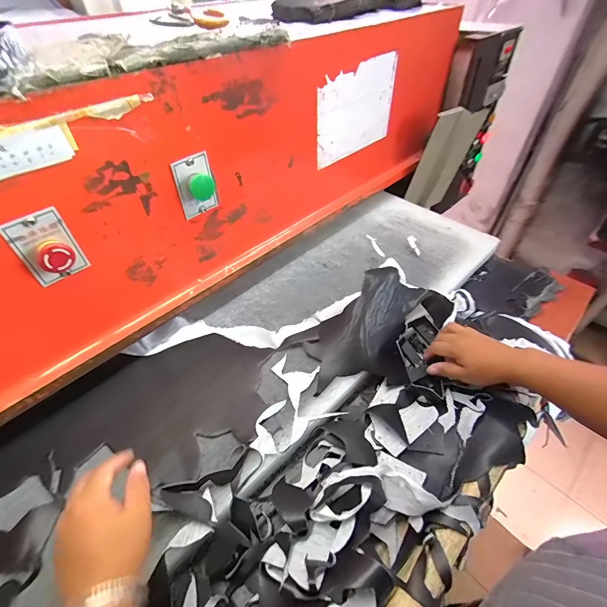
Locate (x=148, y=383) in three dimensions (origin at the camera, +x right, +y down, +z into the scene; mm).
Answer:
(-250, 130, 548)

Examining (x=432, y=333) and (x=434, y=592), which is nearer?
(x=434, y=592)

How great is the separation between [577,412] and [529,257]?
2.030m

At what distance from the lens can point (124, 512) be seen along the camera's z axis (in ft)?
1.028

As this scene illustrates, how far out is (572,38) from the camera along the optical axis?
1.128 metres

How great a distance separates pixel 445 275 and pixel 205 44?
58.8 cm

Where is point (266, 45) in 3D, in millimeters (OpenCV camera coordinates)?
(-51, -354, 465)

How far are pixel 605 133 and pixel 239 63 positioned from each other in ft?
5.736

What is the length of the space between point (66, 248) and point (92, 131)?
5.48 inches

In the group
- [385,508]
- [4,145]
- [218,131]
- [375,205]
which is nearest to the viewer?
[4,145]

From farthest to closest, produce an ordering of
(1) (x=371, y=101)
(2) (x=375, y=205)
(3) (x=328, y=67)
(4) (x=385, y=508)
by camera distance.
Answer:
(2) (x=375, y=205) > (1) (x=371, y=101) > (3) (x=328, y=67) > (4) (x=385, y=508)

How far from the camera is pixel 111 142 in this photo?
1.333 feet

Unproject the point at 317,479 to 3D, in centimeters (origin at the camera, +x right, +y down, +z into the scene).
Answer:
(1.9, 24.5, 47.2)

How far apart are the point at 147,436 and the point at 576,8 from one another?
1665 millimetres

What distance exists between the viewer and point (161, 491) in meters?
0.420

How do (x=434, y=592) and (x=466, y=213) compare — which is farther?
(x=466, y=213)

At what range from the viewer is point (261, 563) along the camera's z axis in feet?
1.319

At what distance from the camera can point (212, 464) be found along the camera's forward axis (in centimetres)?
46.6

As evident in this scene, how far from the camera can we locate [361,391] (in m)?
0.583

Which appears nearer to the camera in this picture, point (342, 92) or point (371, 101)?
point (342, 92)

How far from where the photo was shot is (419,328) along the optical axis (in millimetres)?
618

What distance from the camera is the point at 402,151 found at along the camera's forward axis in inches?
35.97

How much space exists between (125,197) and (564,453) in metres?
1.642
